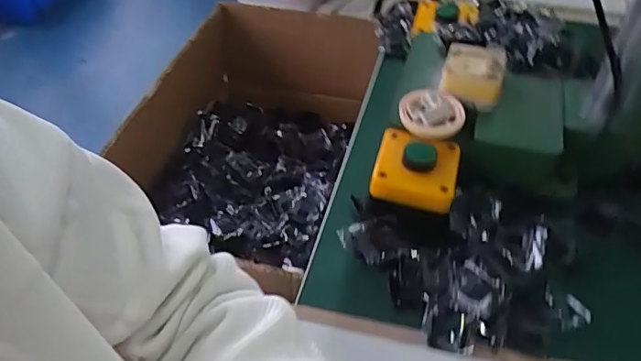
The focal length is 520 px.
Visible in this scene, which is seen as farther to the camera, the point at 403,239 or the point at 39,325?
the point at 403,239

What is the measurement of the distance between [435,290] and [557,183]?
16.0cm

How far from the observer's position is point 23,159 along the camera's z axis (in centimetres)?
22.9

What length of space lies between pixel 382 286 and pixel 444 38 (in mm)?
288

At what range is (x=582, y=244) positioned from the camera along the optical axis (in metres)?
0.440

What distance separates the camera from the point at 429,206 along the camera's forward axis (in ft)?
1.414

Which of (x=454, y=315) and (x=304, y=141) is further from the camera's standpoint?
(x=304, y=141)

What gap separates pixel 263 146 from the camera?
2.551 ft

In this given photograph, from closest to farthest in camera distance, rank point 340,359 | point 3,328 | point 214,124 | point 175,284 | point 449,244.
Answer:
point 3,328 < point 175,284 < point 340,359 < point 449,244 < point 214,124

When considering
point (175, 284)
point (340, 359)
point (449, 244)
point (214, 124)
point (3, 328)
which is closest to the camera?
point (3, 328)

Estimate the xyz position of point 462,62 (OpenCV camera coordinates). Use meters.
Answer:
(0.136, -0.112, 0.492)

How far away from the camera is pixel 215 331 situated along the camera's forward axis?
11.92 inches

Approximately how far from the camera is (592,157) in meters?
0.462

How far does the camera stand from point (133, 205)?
306 mm

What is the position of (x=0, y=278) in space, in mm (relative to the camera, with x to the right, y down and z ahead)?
(-128, 39, 206)

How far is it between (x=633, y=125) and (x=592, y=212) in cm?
8.2

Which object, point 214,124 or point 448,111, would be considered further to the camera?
point 214,124

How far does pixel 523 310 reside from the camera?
39.2cm

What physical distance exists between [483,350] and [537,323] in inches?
2.09

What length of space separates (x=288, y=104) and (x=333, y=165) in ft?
0.682

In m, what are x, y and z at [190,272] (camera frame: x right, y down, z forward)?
(-0.077, 0.055, 0.308)

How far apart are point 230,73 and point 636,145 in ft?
2.154

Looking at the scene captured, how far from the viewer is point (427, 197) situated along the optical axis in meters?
0.424
